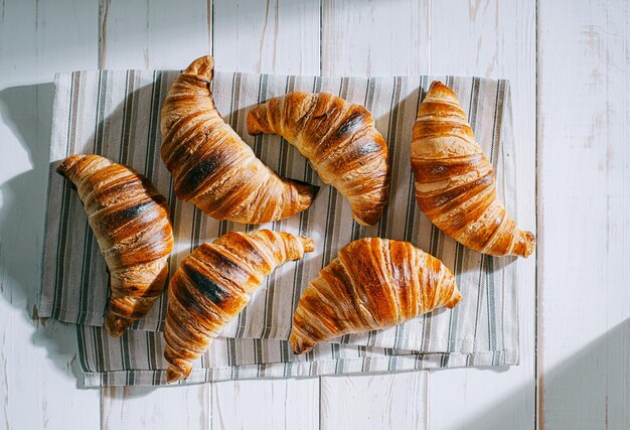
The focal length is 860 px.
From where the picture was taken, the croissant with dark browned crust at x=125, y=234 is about 683 millimetres away.
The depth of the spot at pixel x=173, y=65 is 734 millimetres.
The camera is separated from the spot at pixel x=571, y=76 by 752 millimetres.
